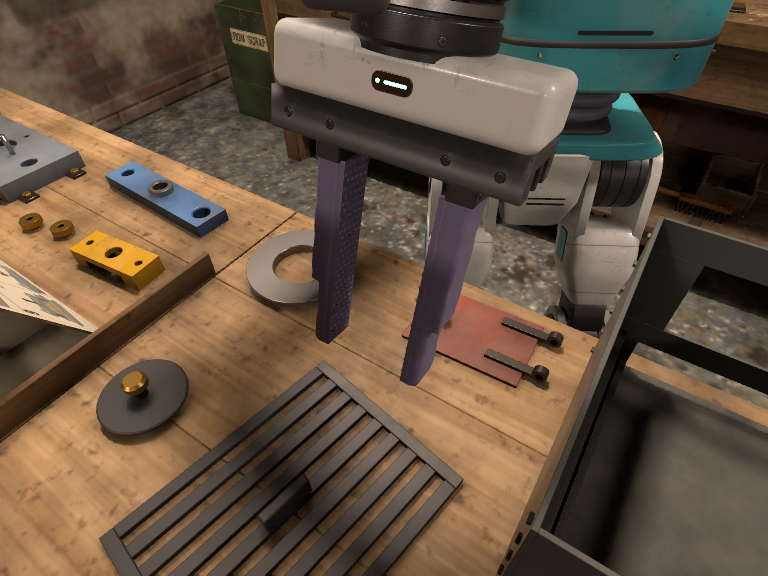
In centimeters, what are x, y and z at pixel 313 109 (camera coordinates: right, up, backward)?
(-3.2, 8.2, -21.8)

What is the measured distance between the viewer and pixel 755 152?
182.9 centimetres

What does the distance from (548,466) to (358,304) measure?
323 millimetres

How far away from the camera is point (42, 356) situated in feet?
1.724

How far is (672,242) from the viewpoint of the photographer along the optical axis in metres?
0.356

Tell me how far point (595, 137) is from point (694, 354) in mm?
419

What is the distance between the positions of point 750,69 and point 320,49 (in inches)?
54.38

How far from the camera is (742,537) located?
1.146 feet

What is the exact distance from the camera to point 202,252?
650mm

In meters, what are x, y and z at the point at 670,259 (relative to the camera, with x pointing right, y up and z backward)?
(0.221, 0.022, -0.365)

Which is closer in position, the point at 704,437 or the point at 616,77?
the point at 704,437

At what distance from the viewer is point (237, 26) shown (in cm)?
229.3

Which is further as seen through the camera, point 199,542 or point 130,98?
point 130,98

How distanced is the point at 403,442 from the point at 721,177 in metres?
1.835

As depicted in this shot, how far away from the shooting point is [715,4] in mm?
512

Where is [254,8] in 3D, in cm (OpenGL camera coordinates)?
(-68.0, 146.8, -249.0)

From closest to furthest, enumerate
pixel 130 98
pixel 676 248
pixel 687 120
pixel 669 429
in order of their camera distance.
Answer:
1. pixel 676 248
2. pixel 669 429
3. pixel 687 120
4. pixel 130 98

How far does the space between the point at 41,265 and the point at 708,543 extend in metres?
0.785

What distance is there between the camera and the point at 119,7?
2.335 metres

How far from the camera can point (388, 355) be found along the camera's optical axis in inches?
20.61

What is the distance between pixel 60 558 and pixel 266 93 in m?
2.440

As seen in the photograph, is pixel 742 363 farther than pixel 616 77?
No

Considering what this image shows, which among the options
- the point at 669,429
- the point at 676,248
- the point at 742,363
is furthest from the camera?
the point at 669,429
